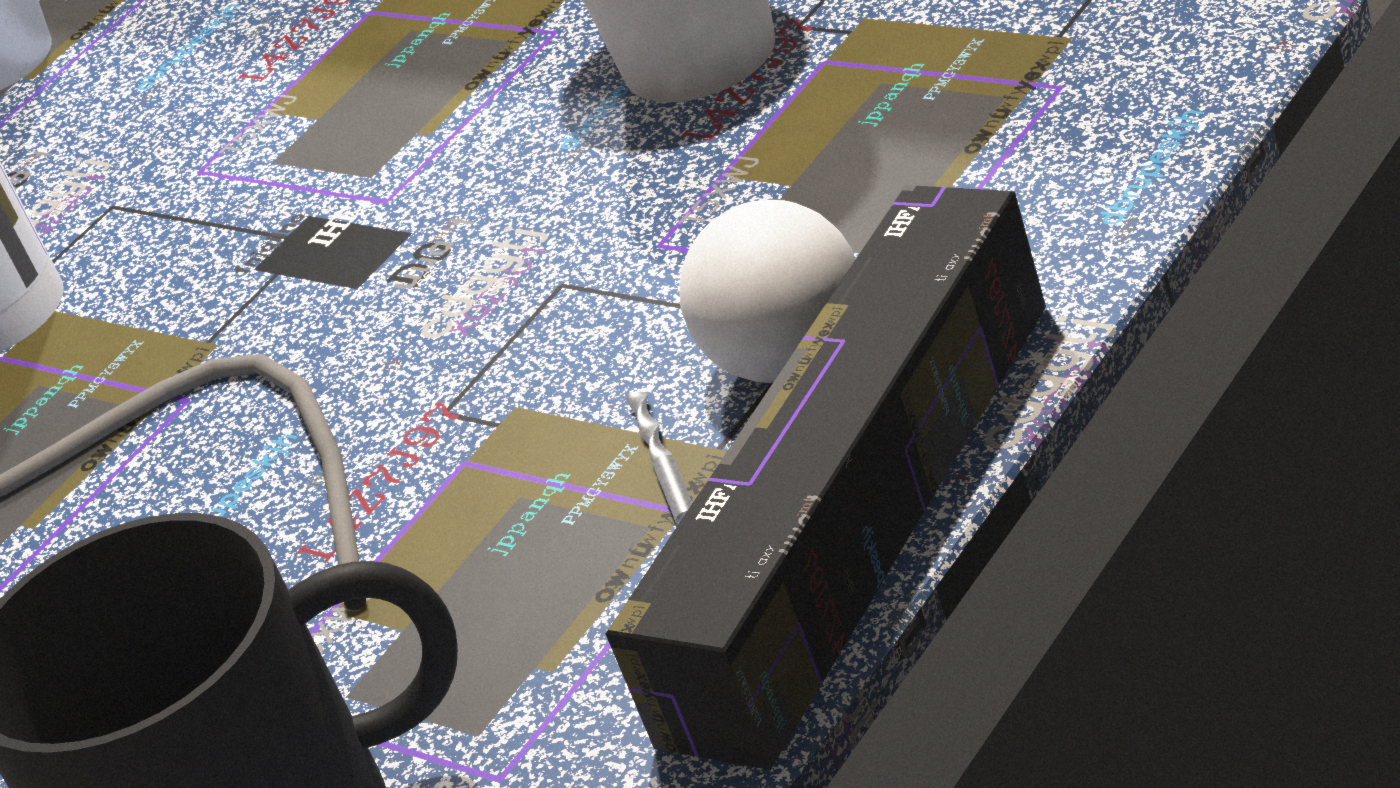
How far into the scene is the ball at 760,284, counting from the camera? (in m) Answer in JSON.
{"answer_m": 0.878}
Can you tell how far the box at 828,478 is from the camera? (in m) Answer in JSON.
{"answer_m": 0.798}
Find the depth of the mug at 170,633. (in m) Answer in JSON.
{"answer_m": 0.827}
